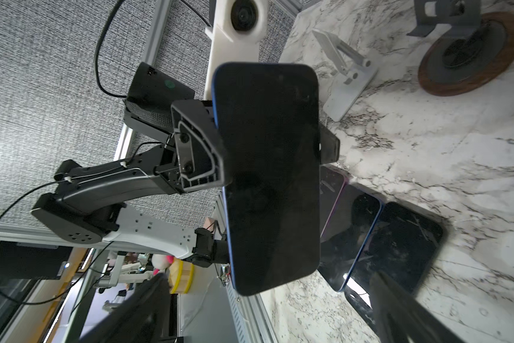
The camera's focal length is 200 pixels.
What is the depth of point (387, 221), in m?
0.26
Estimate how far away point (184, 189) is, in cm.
15.6
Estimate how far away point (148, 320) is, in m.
0.08
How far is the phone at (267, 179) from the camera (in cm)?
12.7
